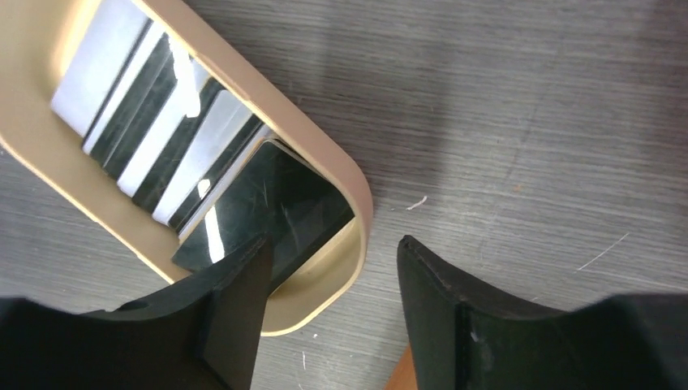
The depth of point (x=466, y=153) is 16 centimetres.
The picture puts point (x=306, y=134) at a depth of 15 centimetres.
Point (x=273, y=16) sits 16 centimetres from the camera.
